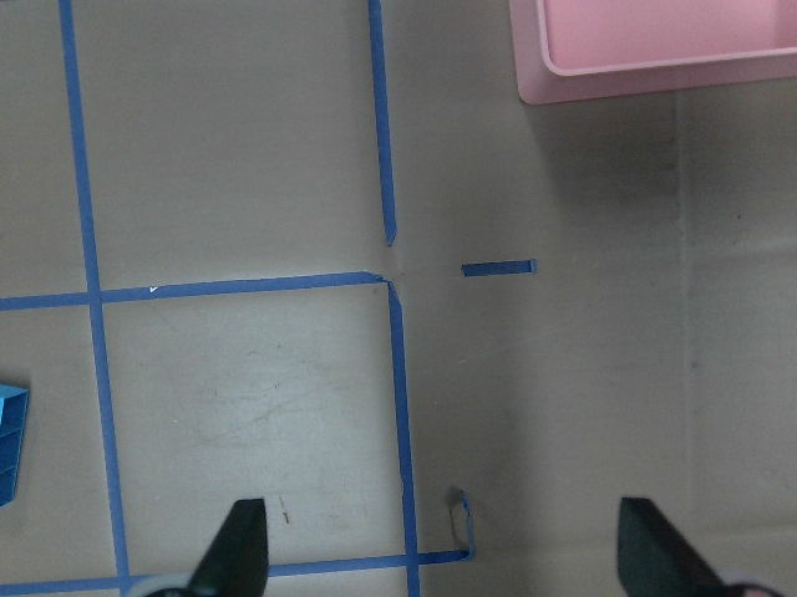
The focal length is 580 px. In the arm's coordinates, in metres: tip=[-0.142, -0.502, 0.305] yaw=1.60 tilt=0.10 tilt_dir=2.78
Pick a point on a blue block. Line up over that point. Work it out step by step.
Blue block: pixel (13, 397)
Where the gripper would land: (406, 362)
Offset right in the picture ≈ -0.307 m
Offset up in the picture ≈ -0.017 m
Picture right, in the arm's axes = (cos(yaw), sin(yaw)) = (cos(1.60), sin(1.60)) = (-0.029, 1.000)
Picture up, in the arm's axes = (-sin(yaw), cos(yaw)) = (-1.000, -0.029)
Move = offset right × picture right + offset up × picture up = -0.307 × (-0.029, 1.000) + (-0.017) × (-1.000, -0.029) = (0.026, -0.307) m
Goal = tip + move = (-0.142, -0.502) + (0.026, -0.307) = (-0.116, -0.809) m
Distance to move = √(0.026² + (-0.307)²) = 0.308 m
Already lined up (within 0.02 m)? 0.308 ≥ 0.02, so no
